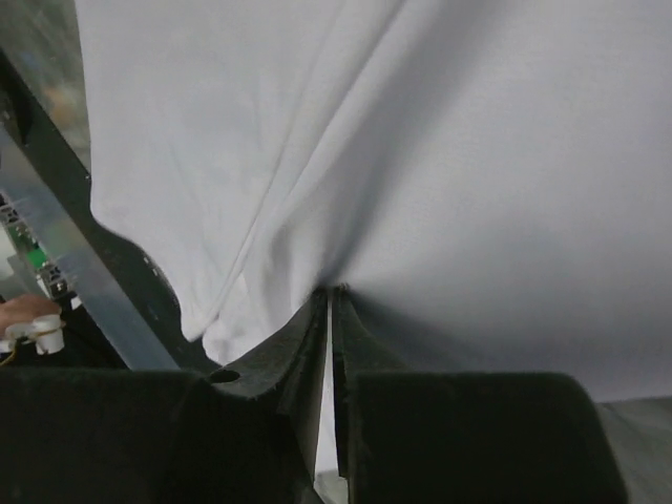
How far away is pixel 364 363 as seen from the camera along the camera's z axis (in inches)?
3.28

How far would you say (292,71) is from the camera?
0.121 meters

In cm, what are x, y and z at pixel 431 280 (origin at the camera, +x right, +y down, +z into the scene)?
(2.5, 0.9, 12.1)

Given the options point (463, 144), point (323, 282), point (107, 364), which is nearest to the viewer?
point (463, 144)

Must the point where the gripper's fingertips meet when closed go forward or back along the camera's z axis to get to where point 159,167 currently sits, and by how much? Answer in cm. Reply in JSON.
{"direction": "forward", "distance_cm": 6.0}

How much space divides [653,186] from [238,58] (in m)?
0.120

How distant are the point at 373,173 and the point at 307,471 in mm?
76

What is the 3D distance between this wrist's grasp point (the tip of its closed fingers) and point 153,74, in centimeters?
12.0

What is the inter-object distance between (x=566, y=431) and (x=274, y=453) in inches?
1.57

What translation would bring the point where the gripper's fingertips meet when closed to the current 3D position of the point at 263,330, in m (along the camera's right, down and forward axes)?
(-0.035, 0.021, 0.055)

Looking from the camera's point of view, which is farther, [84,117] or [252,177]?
[84,117]

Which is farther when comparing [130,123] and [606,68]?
[130,123]

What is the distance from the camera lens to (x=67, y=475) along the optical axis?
0.029m

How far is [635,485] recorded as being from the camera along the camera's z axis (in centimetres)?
10.5

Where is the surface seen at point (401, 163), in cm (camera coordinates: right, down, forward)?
(1.5, -2.3, 10.9)

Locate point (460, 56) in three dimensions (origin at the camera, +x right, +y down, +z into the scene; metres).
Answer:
(0.025, -0.041, 0.087)

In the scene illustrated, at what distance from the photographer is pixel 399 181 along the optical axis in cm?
11.2

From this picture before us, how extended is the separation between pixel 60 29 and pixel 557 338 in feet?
0.845

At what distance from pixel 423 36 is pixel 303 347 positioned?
0.073 metres

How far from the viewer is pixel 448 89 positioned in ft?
0.303

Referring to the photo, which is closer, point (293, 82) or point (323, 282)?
point (293, 82)

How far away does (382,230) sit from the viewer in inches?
4.90

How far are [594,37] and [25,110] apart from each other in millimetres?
388

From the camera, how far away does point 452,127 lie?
0.317 ft

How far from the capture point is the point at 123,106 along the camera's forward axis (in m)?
0.201

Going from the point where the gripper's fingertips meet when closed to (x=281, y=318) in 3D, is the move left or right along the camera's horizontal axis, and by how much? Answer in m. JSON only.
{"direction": "left", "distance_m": 0.023}

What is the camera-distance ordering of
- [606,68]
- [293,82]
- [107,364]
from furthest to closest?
[107,364] > [293,82] > [606,68]
